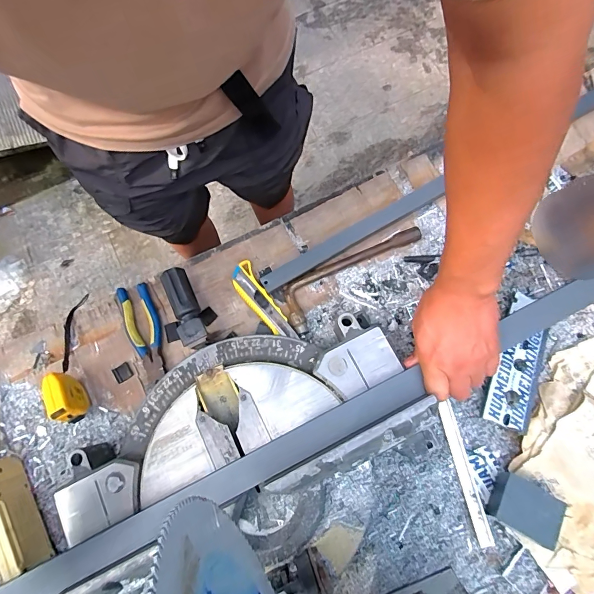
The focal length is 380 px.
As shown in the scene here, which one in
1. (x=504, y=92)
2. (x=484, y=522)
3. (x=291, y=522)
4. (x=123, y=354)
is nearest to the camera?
(x=504, y=92)

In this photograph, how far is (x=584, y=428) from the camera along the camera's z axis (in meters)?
0.549

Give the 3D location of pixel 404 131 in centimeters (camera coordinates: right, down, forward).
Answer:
(42.1, -65.1, 150.3)

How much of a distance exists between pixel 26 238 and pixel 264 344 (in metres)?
1.366

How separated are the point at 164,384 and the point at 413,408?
1.098 feet

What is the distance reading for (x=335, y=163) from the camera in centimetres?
148.0

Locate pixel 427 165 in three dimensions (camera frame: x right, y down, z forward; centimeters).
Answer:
(22.7, -23.0, 66.5)

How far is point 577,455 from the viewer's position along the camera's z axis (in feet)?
1.773

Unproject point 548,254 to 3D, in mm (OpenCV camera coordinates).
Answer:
(417, -70, 633)

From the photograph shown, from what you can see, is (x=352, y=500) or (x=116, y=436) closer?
(x=352, y=500)

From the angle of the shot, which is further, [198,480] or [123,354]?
[123,354]

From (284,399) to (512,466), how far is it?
34.4 cm

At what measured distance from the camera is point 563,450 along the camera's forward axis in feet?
1.775

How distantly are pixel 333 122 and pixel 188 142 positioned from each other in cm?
109.4

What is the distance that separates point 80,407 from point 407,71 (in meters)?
1.677

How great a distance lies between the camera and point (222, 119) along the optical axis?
551mm

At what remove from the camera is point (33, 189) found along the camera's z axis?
4.871 feet

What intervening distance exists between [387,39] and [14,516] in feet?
6.340

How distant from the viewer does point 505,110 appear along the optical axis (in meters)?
0.280

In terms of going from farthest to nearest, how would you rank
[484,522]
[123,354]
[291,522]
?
[123,354] → [484,522] → [291,522]

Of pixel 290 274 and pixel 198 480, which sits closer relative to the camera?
pixel 198 480

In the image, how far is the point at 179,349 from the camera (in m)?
0.603

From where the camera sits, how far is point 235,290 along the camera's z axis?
2.014 feet
